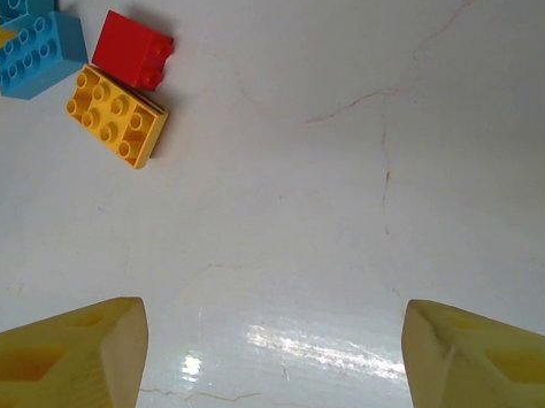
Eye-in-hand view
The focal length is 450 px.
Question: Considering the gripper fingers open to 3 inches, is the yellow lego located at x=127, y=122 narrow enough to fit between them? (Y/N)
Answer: Y.

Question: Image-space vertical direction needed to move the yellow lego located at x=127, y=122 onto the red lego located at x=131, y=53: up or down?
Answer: Up.

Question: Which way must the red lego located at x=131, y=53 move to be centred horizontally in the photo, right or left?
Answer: Right.

